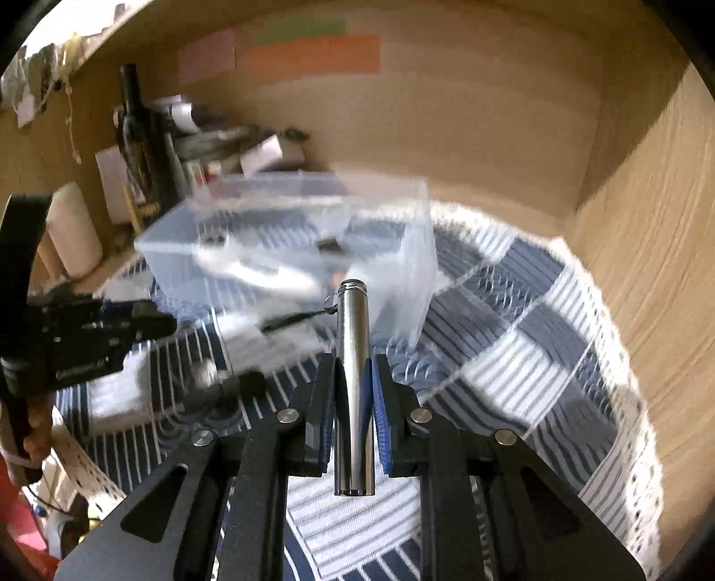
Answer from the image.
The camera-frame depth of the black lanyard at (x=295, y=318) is 21.5 cm.
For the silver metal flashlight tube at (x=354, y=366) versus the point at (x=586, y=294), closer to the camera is the silver metal flashlight tube at (x=354, y=366).
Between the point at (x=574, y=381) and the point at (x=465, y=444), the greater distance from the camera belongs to the point at (x=574, y=381).
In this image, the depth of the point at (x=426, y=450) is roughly 6.7 cm.
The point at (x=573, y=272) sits 24.7 cm from the camera.
